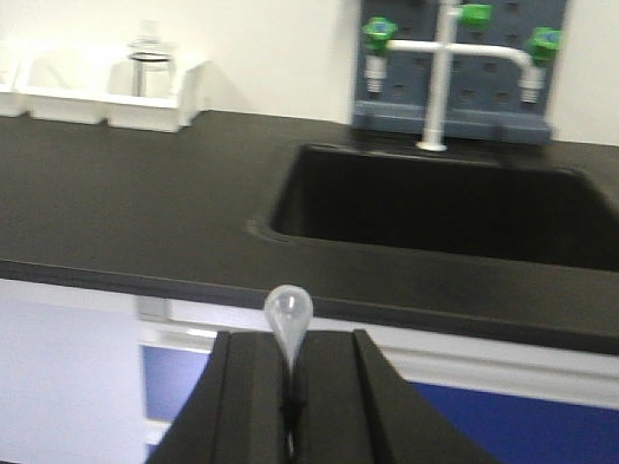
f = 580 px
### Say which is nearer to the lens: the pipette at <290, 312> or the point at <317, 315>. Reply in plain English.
It's the pipette at <290, 312>.

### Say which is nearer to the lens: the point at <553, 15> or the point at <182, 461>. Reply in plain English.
It's the point at <182, 461>.

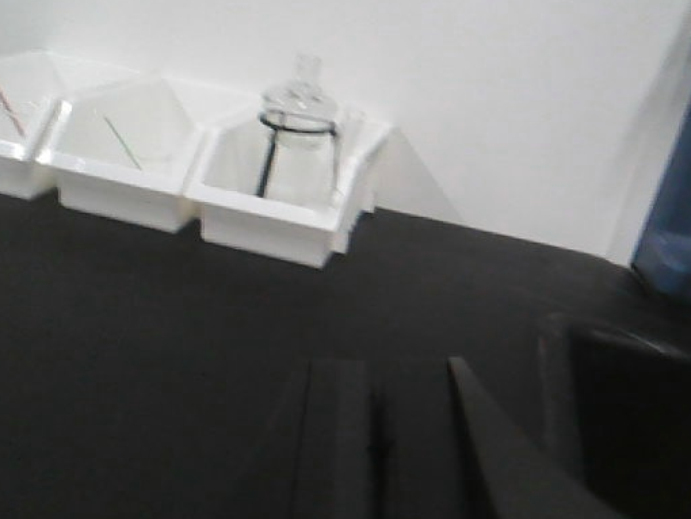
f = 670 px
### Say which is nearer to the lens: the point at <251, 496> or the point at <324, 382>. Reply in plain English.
It's the point at <251, 496>.

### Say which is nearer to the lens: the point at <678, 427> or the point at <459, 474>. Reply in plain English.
It's the point at <459, 474>.

